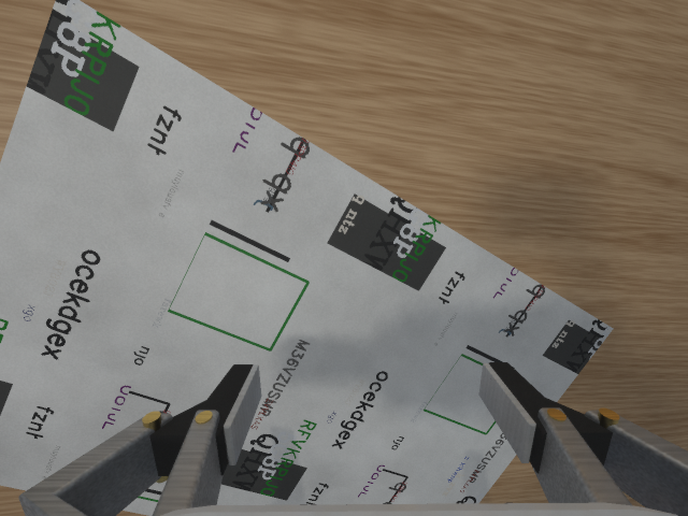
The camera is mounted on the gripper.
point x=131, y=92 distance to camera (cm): 10.8
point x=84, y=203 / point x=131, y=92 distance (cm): 4.6
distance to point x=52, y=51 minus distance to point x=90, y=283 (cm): -2.2
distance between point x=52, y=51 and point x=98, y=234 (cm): 6.4
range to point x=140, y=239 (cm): 12.1
